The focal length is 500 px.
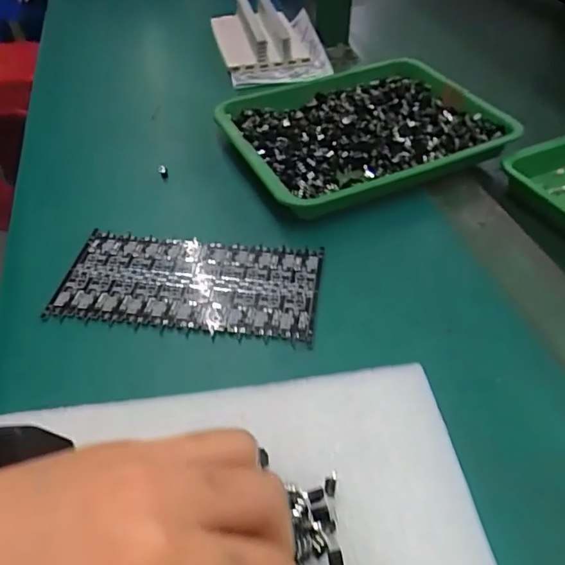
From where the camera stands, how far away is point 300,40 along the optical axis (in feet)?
1.914

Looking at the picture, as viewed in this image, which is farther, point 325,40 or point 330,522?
point 325,40

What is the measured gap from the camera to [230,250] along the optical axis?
335 mm

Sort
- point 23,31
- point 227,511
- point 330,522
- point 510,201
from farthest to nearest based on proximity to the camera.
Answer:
point 23,31 → point 510,201 → point 330,522 → point 227,511

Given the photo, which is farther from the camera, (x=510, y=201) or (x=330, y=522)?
(x=510, y=201)

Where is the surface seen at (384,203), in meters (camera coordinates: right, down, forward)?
(0.077, -0.060, 0.379)

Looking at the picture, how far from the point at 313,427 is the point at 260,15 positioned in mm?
568

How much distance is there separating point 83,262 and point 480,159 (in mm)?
310

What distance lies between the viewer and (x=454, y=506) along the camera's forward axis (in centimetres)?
21.4

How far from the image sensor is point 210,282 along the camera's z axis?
0.317 m

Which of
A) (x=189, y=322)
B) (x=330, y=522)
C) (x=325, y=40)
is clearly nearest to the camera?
(x=330, y=522)

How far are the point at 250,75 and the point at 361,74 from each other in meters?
0.118

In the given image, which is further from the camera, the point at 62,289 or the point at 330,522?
the point at 62,289

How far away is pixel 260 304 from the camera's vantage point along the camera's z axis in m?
0.303

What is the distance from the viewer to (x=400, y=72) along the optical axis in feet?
1.589

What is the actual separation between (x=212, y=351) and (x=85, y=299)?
86mm

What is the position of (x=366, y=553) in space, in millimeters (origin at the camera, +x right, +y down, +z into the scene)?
(34, 111, 204)

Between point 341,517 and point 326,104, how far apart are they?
0.353 meters

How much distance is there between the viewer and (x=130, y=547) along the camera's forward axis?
0.124 m

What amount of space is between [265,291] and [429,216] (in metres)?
0.142

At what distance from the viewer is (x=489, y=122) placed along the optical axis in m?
0.422

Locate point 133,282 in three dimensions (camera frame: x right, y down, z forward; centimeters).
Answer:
(-9.5, 0.0, 31.9)

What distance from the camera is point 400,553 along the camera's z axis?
204 millimetres
